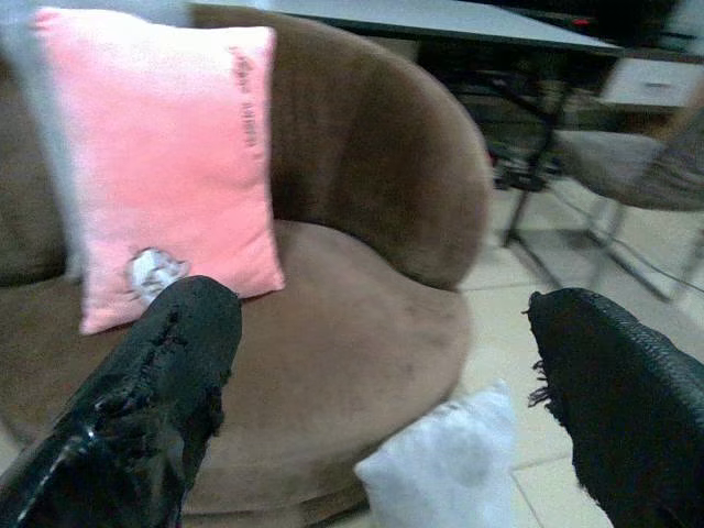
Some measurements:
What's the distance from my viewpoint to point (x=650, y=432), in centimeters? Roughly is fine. 7 cm.
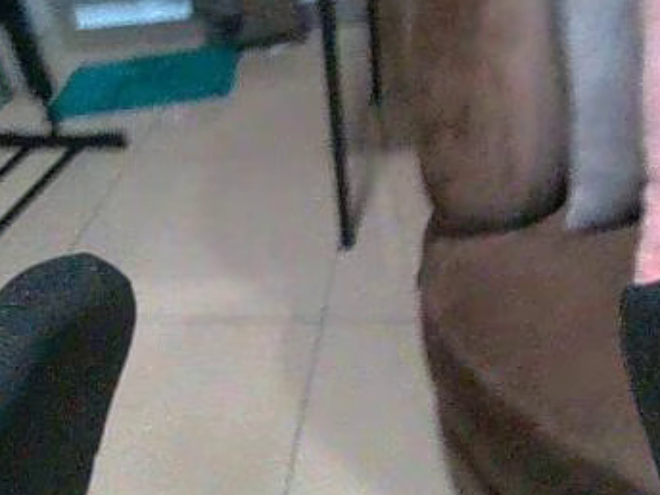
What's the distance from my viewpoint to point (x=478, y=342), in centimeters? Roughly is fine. 72 cm.
